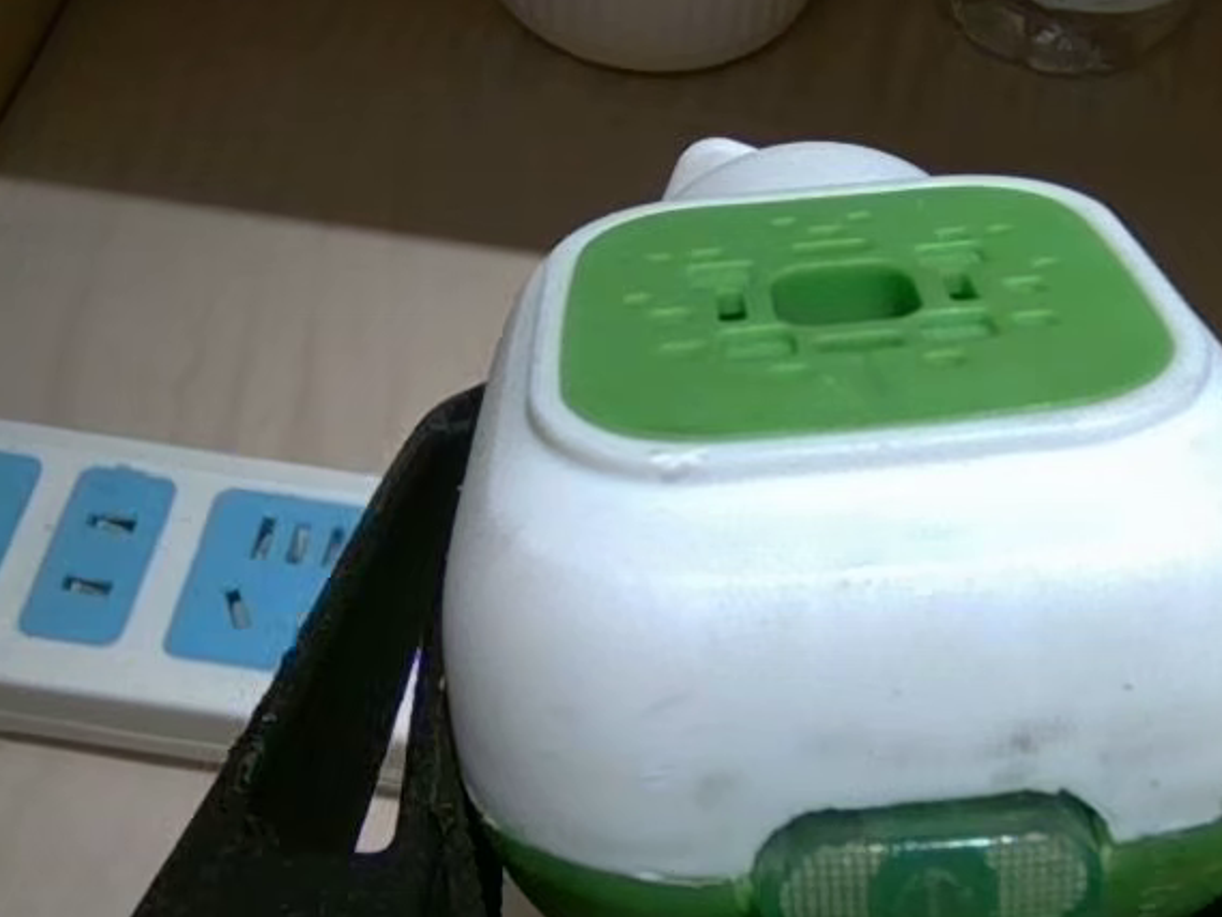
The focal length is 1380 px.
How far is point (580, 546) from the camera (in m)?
0.068
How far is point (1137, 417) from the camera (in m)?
0.070
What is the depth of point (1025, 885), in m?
0.067
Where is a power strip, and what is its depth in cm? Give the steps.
Position in the image: (22, 578)
Opposite edges: (7, 734), (51, 428)
Apparent size = √((51 - 7)² + (734 - 428)²) = 309 px
True size ≈ 6.2 cm
Distance from the camera = focal length × true size / apparent size = 1380 × 6.2 / 309 = 27.7 cm
